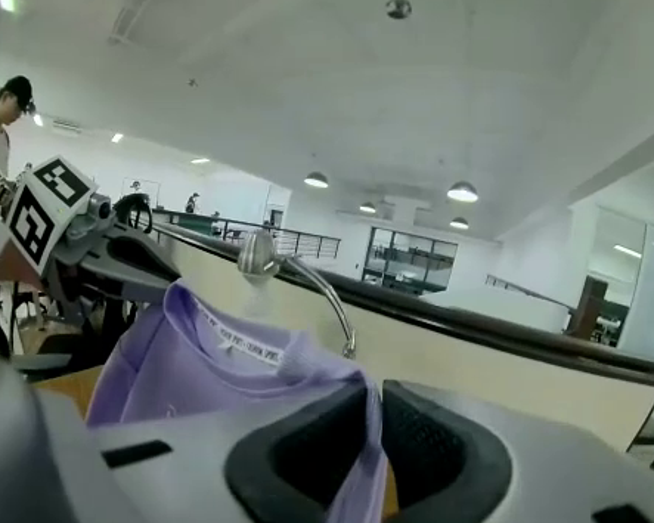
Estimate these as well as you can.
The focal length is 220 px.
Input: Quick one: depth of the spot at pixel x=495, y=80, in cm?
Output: about 177.8 cm
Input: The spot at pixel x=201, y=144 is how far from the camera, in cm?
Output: about 404.8 cm
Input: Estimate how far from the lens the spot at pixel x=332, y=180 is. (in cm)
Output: about 562.2 cm
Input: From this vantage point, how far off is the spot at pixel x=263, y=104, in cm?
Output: about 366.8 cm
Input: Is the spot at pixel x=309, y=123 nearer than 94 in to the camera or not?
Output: no
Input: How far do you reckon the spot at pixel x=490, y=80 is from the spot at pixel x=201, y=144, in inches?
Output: about 193.6 in
